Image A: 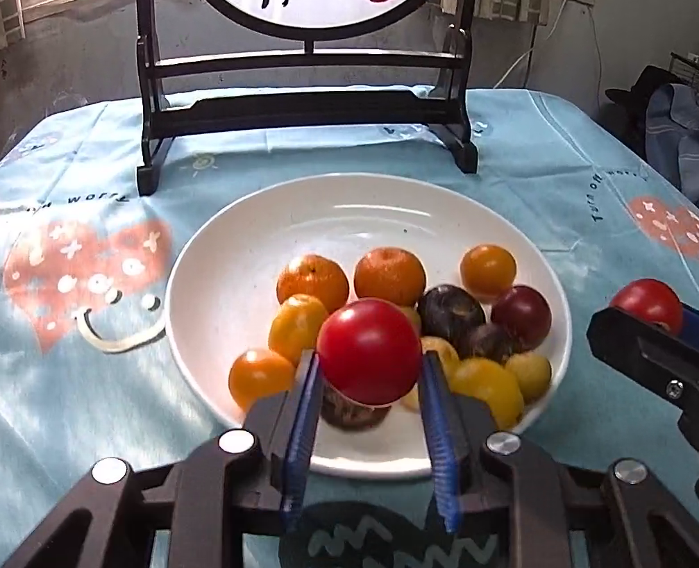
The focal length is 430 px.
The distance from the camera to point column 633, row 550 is 1.8 inches.
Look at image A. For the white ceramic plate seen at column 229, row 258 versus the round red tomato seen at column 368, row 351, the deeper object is the white ceramic plate.
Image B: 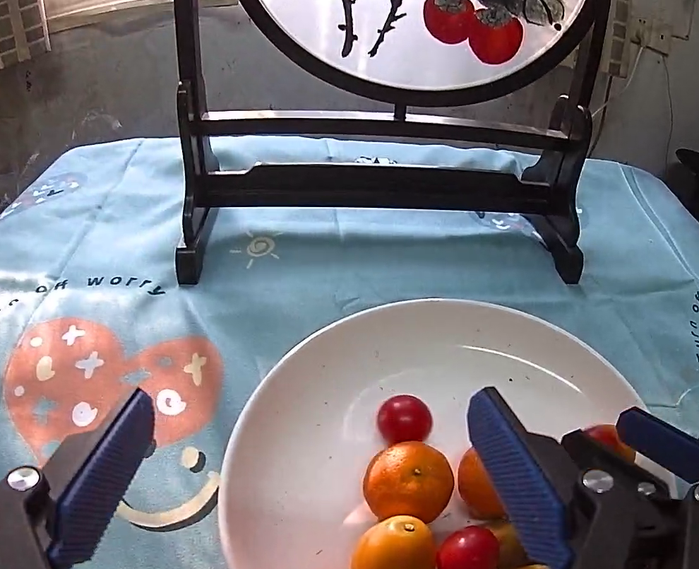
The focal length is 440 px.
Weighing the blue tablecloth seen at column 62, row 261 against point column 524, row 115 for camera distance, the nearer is the blue tablecloth seen at column 62, row 261.
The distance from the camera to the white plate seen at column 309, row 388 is 9.6 inches.
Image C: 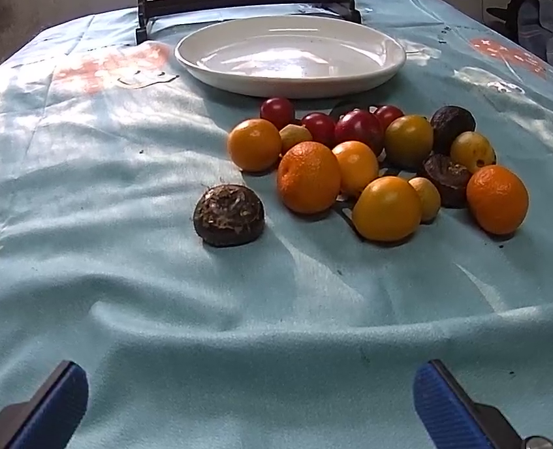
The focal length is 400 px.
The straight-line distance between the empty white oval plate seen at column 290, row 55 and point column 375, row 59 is 4.0 inches.
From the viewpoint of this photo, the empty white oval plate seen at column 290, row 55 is 18.1 inches away.
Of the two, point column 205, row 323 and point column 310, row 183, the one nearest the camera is point column 205, row 323.
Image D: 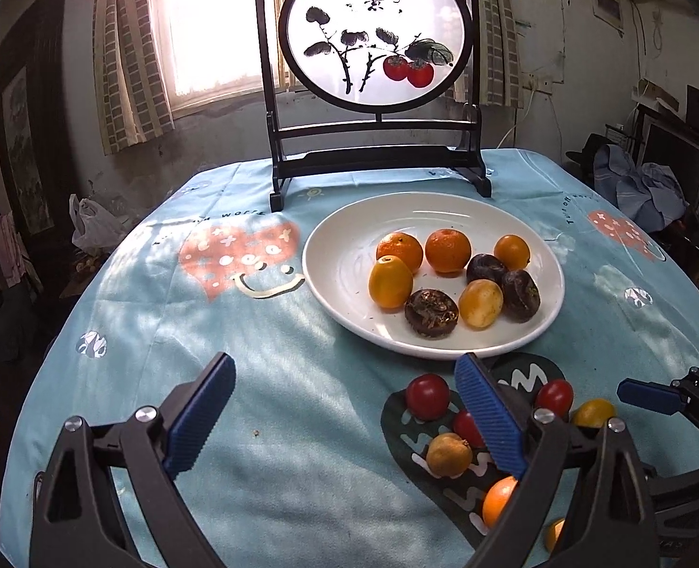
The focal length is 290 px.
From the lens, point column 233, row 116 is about 35.7 inches away.
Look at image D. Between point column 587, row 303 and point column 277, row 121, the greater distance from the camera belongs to point column 277, row 121.
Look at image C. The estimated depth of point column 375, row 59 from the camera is 17.6 inches.
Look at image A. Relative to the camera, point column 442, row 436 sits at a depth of 3.4 inches.
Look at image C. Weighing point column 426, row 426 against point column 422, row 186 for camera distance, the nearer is point column 426, row 426.
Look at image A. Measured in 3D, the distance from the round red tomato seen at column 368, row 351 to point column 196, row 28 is 41.1 inches.
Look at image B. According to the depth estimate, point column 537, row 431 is 9.7 inches from the camera.
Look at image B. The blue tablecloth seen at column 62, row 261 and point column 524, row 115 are 40.3 inches apart.
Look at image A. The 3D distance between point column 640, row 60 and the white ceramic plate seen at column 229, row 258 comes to 57.5 inches.
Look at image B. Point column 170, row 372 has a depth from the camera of 10.2 inches.
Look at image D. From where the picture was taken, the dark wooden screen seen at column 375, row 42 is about 13.2 inches away.
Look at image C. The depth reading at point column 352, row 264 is 8.9 inches.
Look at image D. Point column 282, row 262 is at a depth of 12.3 inches.
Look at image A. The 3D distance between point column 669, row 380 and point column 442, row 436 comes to 2.7 inches.
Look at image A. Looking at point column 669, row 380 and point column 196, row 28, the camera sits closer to point column 669, row 380.
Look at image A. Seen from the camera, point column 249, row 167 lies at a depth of 16.2 inches.
